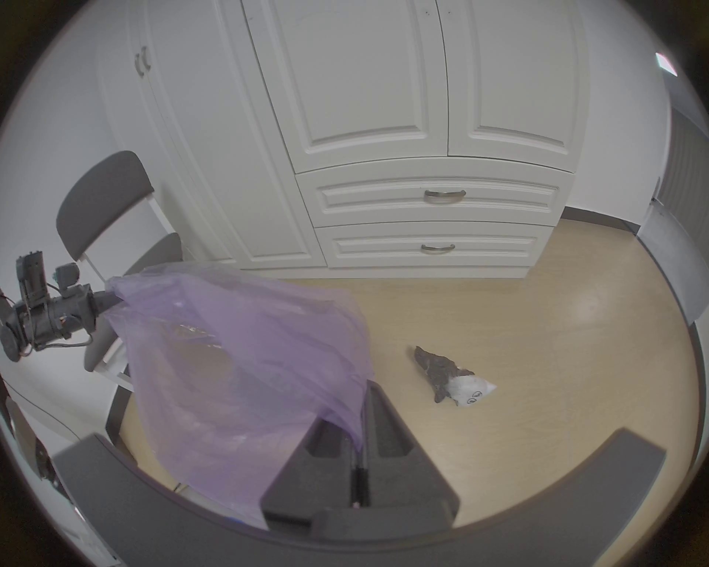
depth of pixel 427,340 - 559 mm.
pixel 424,136-to-pixel 473,209 depth gap - 105 mm.
est. distance pixel 473,209 to pixel 443,431 - 595 mm.
